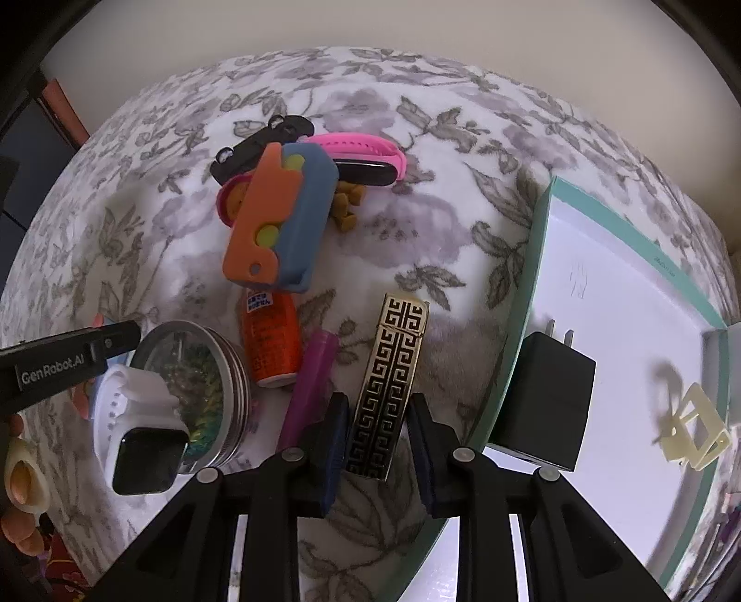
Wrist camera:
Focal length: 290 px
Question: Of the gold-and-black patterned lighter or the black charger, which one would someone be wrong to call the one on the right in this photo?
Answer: the gold-and-black patterned lighter

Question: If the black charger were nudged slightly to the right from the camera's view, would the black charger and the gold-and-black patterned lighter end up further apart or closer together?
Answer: further apart

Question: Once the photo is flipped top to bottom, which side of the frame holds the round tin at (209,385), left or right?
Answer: left

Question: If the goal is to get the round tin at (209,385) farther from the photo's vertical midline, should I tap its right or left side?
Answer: right

